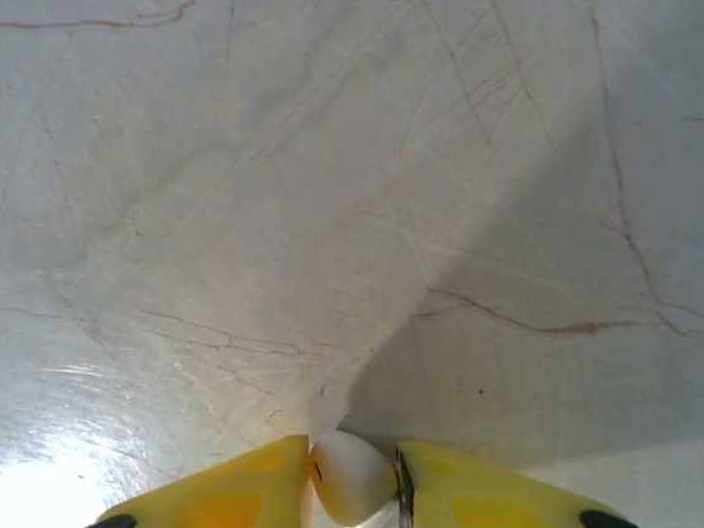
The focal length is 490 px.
The white earbud at 352,477 sits 3.3 in from the camera.
Comparing the spot at pixel 593,126 and the spot at pixel 391,509, the more distant object is the spot at pixel 391,509.
For the spot at pixel 199,120 versus the spot at pixel 51,417, closer to the camera is the spot at pixel 199,120.
Along the camera's viewing axis, the spot at pixel 56,288 is 3.7 in out.
The range from the camera to the spot at pixel 638,414 is 3.0 in.
The camera is separated from the spot at pixel 15,177 by 3.4 in.
